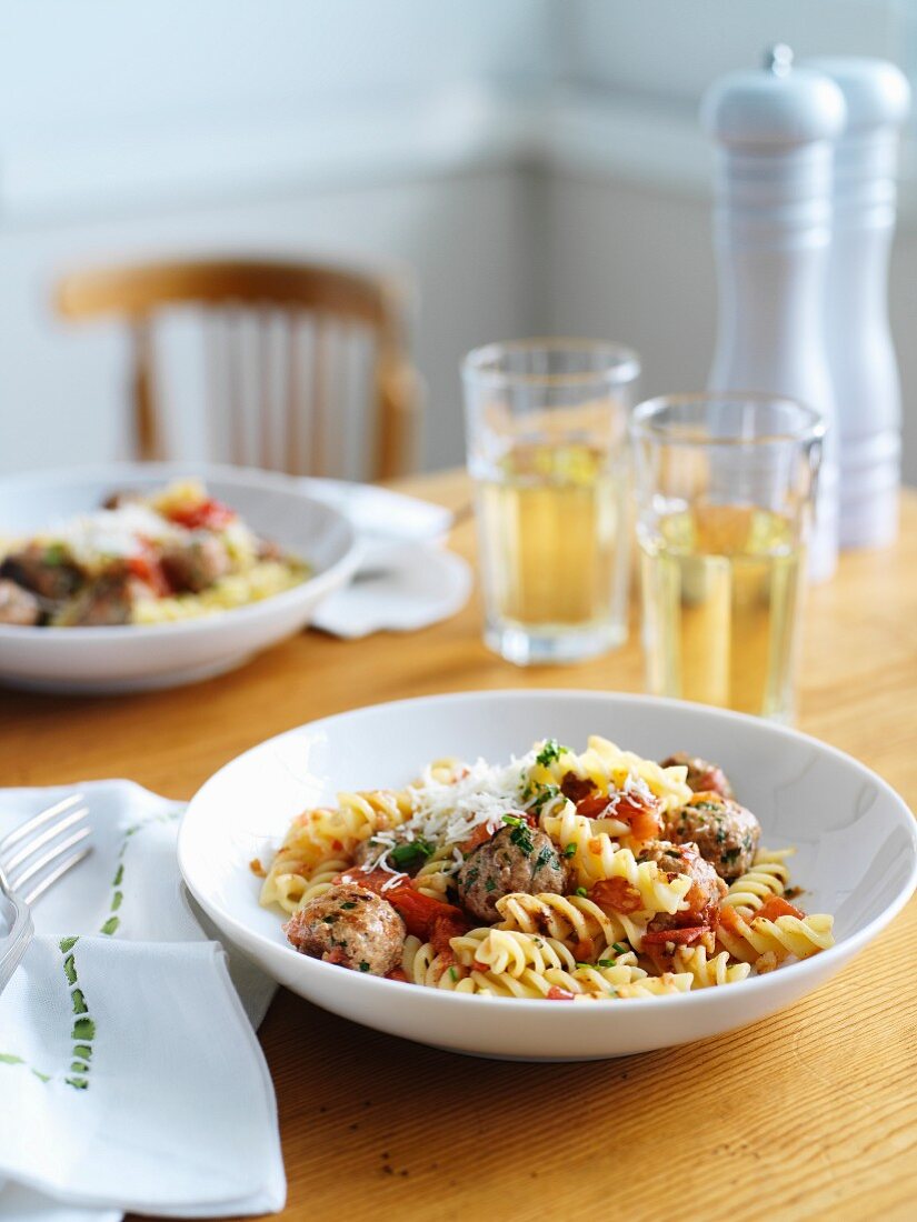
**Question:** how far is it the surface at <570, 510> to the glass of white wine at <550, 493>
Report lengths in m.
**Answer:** 0.011 m

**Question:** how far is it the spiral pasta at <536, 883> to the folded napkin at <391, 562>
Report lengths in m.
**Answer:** 0.355 m

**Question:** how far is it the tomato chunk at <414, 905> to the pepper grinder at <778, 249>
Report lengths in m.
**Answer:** 0.390 m

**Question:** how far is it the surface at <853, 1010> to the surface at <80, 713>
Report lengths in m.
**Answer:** 0.344 m

